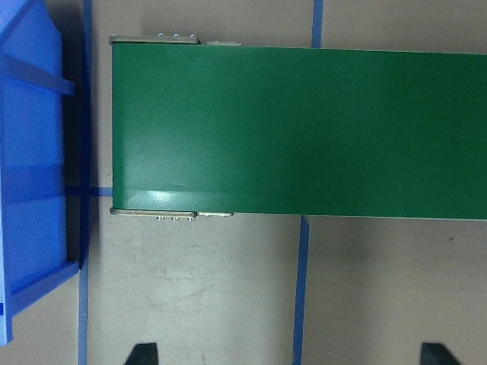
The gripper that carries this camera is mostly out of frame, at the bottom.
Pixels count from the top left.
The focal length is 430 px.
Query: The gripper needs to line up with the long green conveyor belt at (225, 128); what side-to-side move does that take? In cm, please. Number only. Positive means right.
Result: -4.6
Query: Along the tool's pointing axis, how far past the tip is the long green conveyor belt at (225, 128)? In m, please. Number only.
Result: 0.243
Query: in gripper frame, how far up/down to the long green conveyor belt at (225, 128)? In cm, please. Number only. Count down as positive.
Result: -9.3
